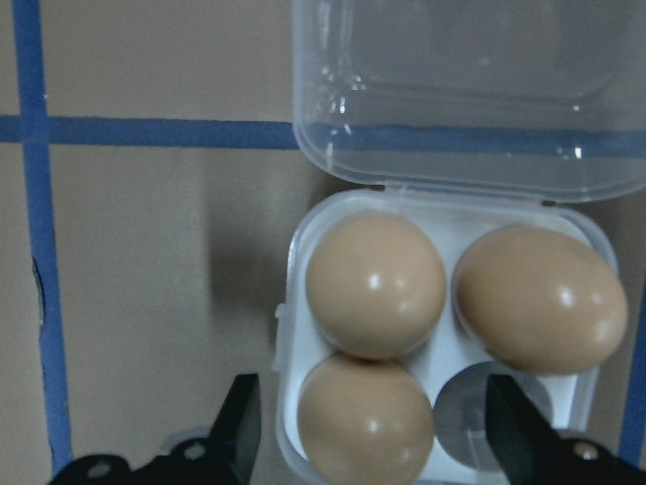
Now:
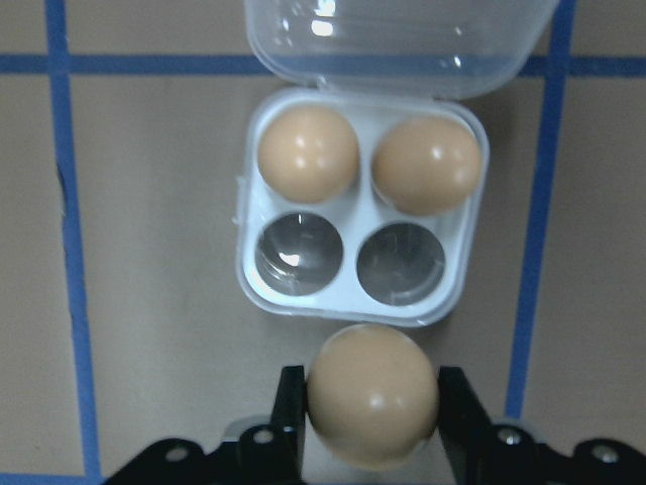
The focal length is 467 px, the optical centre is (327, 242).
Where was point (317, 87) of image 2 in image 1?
[383, 188]
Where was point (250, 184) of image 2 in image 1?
[294, 316]
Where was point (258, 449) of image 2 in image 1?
on the gripper
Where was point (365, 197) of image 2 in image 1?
[446, 328]
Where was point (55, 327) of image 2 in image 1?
[30, 466]
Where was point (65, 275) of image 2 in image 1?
[44, 403]
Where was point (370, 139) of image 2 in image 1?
[454, 255]
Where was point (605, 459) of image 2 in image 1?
on the gripper
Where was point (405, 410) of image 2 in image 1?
out of view
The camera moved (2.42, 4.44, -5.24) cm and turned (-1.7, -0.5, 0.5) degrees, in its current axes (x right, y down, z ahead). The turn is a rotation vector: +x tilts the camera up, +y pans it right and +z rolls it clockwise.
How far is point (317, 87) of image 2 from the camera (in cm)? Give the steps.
Same point in image 1: (383, 188)
Lens distortion: small
Corrected for the turn = (383, 188) rotated by (1.7, 0.5, -0.5) degrees = (387, 173)
Shift in y = 173 - 87 = 86 px
Pixels from centre = 173 - 242 = -69 px
Depth = (focal length × move down - pixels from centre × move ahead) / shift = (467 × 4.44 - (-69) × (-5.24)) / 86 = (2073.48 - 361.56) / 86 = 1711.92 / 86 = 19.9 cm
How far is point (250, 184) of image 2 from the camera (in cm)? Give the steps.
Same point in image 1: (294, 316)
Lens distortion: small
Corrected for the turn = (294, 316) rotated by (1.7, 0.5, -0.5) degrees = (299, 302)
Shift in y = 302 - 184 = 118 px
Pixels from centre = 302 - 242 = 60 px
Depth = (focal length × move down - pixels from centre × move ahead) / shift = (467 × 4.44 - 60 × (-5.24)) / 118 = (2073.48 - (-314.4)) / 118 = 2387.88 / 118 = 20.2 cm
